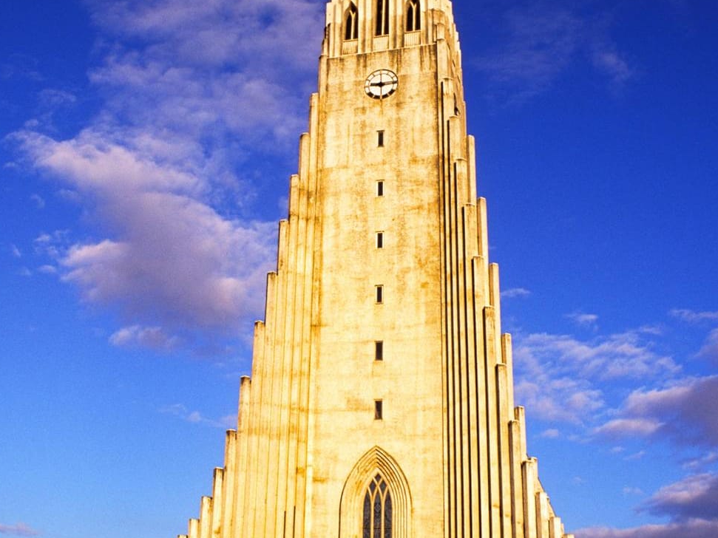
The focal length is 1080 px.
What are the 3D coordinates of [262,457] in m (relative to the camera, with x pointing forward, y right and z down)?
(36.21, -3.22, 6.30)

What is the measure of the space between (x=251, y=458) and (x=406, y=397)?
5.60m

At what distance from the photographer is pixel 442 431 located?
36055 mm

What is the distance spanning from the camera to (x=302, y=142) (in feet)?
137

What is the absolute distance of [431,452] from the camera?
35.9 metres

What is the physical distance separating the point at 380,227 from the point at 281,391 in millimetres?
7047

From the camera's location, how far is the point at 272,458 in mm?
36294

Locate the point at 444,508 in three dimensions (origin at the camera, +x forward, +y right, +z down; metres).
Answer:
(35.06, 2.71, 7.68)

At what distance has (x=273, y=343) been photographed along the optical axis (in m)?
38.0

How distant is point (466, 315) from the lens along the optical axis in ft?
121

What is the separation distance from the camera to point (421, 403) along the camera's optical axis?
36.7 metres

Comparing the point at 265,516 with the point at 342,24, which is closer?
the point at 265,516

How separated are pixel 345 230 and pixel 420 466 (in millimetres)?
9192

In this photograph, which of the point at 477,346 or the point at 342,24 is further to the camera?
the point at 342,24

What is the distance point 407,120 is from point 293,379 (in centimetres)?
1088

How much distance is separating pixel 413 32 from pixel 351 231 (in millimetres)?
8904

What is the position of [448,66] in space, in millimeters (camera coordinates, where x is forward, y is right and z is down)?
(42044, 3476, -7903)

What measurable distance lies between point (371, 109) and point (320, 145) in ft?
7.94

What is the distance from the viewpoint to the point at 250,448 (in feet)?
119

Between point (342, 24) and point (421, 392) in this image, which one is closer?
point (421, 392)

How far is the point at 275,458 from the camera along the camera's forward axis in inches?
1432
